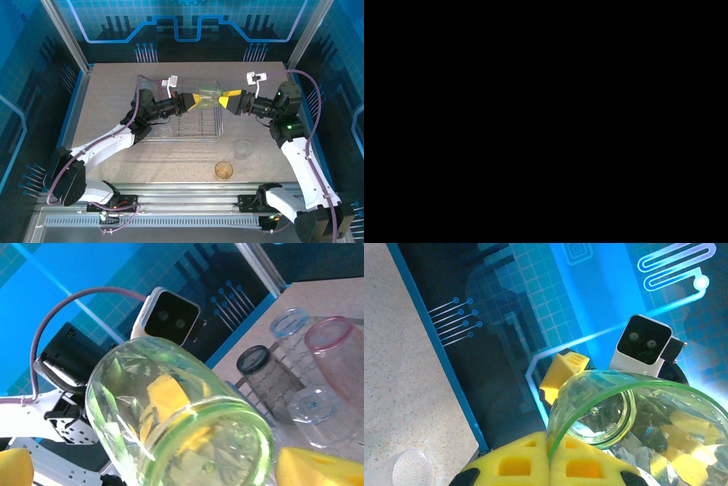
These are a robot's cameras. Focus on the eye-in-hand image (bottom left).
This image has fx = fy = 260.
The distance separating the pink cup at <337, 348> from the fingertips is 35.7 cm.
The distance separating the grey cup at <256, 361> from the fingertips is 38.7 cm.
